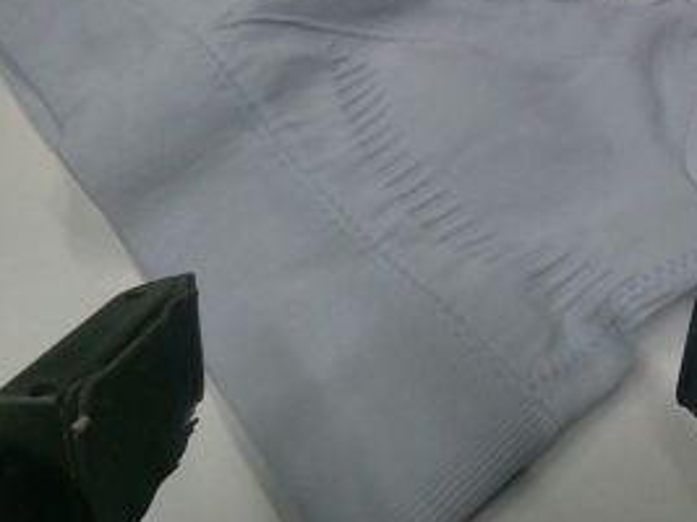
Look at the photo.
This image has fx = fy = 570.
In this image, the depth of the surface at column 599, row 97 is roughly eight inches.
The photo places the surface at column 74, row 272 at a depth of seven inches.
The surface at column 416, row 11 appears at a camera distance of eight inches.
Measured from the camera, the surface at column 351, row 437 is five inches away.
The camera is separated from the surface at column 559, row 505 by five inches.
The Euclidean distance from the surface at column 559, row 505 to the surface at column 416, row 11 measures seven inches.
